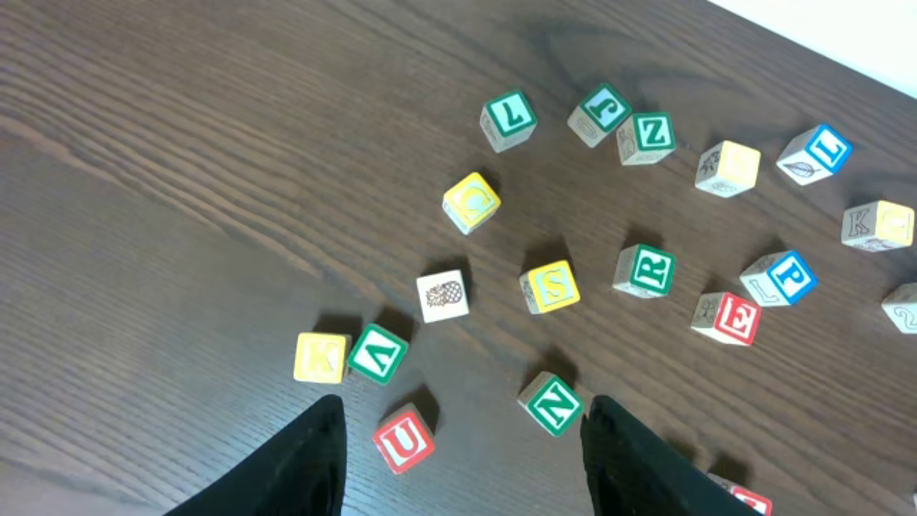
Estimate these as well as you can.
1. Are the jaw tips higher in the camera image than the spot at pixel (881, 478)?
yes
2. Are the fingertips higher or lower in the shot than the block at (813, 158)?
lower
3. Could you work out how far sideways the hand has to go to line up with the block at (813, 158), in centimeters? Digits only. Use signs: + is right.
26.7
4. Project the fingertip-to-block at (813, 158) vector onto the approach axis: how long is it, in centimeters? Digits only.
27.8
